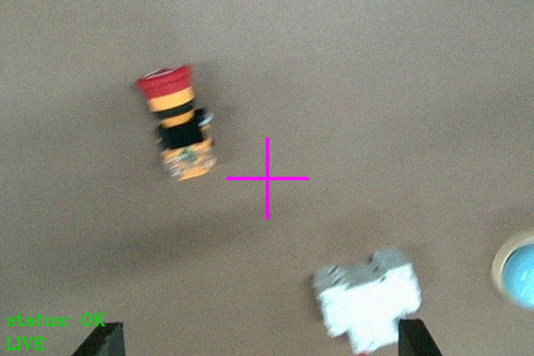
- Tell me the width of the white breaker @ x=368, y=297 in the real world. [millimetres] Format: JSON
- {"result_mm": 82}
